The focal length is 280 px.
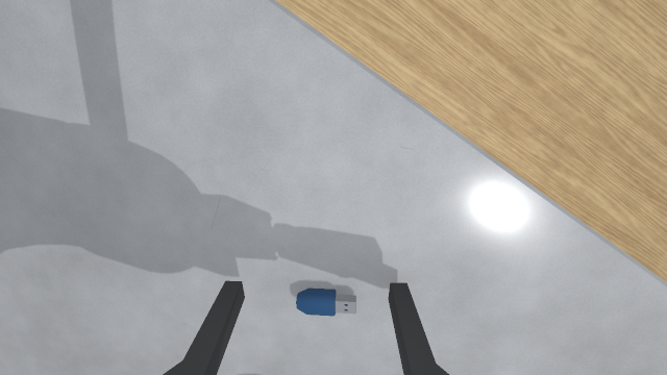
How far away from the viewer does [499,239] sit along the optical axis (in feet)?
0.49

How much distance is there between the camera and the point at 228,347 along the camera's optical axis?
0.19 m

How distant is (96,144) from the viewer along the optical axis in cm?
15.2

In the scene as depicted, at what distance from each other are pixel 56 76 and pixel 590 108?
1.33 metres

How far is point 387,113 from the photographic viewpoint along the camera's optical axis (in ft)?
0.44

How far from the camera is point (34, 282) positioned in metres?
0.18

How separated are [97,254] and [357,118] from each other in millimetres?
178

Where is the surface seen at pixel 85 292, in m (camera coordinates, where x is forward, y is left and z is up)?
(0.184, 0.161, -0.068)

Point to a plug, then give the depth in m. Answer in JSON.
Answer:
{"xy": [325, 302], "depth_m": 0.156}

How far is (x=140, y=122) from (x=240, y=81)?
5.9 centimetres

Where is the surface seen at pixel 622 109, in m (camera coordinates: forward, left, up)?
(0.963, -0.986, 0.265)

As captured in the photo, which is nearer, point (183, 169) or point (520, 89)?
point (183, 169)

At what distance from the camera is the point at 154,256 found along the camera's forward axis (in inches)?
6.72

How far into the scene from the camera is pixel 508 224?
5.74 inches

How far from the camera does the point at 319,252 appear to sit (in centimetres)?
16.0

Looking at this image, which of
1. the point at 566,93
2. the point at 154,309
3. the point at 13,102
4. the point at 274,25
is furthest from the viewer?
the point at 566,93

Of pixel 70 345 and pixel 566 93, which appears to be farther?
pixel 566 93

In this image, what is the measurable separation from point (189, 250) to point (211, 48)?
0.11 m
